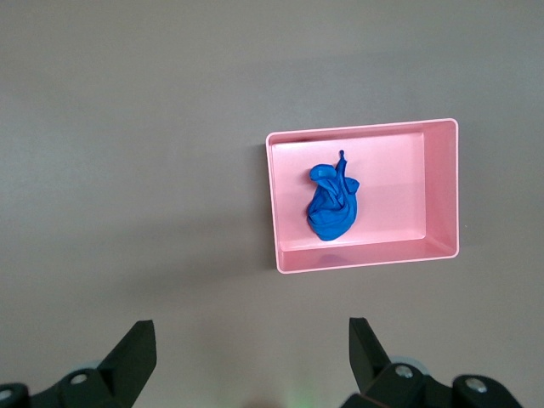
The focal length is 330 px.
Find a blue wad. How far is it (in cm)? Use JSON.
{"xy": [333, 206], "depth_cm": 60.6}
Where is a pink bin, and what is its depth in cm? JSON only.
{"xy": [403, 163], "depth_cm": 64.8}
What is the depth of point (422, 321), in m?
0.701
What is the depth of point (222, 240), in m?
0.663
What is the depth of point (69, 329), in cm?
68.3
